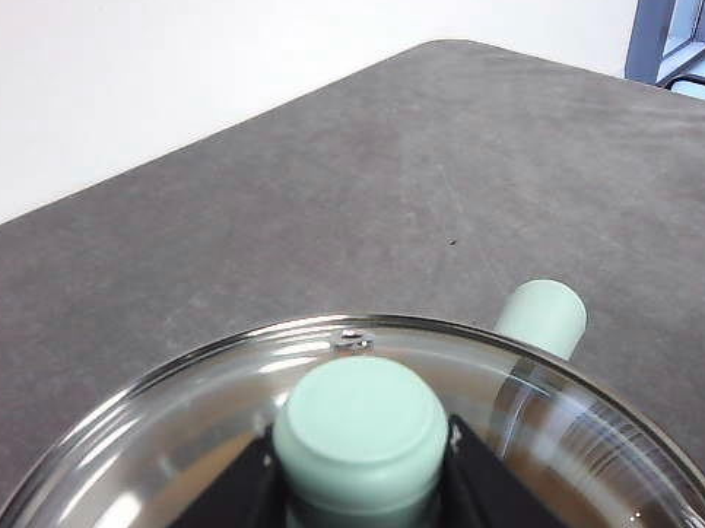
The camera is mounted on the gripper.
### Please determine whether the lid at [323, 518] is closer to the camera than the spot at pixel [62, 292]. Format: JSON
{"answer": true}

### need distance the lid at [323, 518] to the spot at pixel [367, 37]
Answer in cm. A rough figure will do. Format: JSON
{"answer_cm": 73}

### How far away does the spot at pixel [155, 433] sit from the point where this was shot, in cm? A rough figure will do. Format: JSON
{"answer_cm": 16}

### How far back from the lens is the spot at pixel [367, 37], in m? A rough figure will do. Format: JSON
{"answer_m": 0.77}

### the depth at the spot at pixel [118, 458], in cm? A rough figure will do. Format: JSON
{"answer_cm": 16}

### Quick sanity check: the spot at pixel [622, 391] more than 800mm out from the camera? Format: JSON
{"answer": false}

